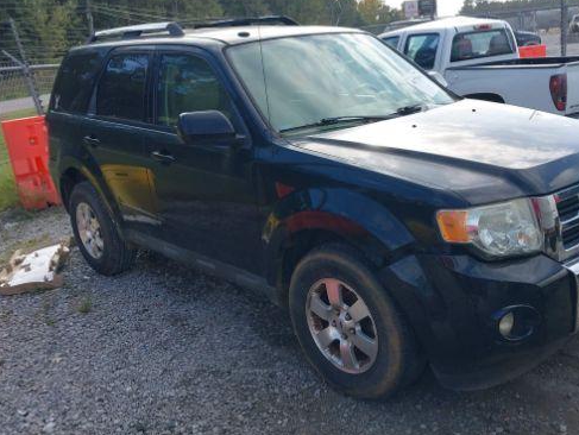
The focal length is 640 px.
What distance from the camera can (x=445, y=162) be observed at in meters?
3.02

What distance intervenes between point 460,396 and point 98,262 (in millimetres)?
3468

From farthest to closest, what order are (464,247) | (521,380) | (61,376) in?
(61,376) → (521,380) → (464,247)

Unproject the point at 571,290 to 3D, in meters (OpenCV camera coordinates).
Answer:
(1.26, 0.33, 2.78)

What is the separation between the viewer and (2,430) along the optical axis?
141 inches

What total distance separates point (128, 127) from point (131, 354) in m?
1.60

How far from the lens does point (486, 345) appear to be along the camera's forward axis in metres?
2.74

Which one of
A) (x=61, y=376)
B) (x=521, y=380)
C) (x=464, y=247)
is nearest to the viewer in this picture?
(x=464, y=247)

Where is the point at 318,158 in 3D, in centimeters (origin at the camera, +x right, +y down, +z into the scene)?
(15, -30, 325)

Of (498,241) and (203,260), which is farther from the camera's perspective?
(203,260)

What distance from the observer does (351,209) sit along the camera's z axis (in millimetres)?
3018

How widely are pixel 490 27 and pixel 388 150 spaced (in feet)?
23.9

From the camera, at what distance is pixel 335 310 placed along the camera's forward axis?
3294 millimetres

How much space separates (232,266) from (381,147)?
4.33 ft

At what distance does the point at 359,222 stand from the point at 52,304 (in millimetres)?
3247

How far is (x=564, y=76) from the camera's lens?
6.80m

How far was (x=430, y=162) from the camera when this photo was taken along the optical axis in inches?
119

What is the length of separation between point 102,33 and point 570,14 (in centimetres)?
4705

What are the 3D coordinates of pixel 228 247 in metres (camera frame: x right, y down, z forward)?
(-0.38, 0.19, 3.98)

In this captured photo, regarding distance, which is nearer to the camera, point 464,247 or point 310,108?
point 464,247

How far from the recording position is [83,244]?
227 inches

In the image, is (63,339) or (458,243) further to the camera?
(63,339)

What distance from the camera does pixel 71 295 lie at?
17.6ft
